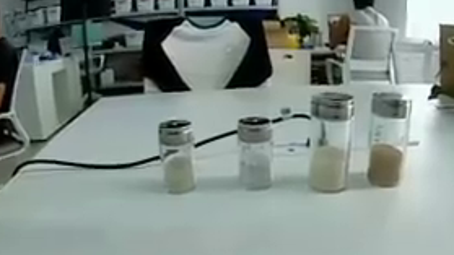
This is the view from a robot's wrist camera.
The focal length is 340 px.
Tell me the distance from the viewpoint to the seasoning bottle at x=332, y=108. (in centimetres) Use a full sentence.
The seasoning bottle at x=332, y=108 appears at a camera distance of 41.9 cm.
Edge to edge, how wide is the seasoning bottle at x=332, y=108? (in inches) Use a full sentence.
A grasp on the seasoning bottle at x=332, y=108 requires a jaw opening of about 2.1 in.
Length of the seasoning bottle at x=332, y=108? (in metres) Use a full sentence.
A ruler laid along the seasoning bottle at x=332, y=108 would read about 0.131 m.
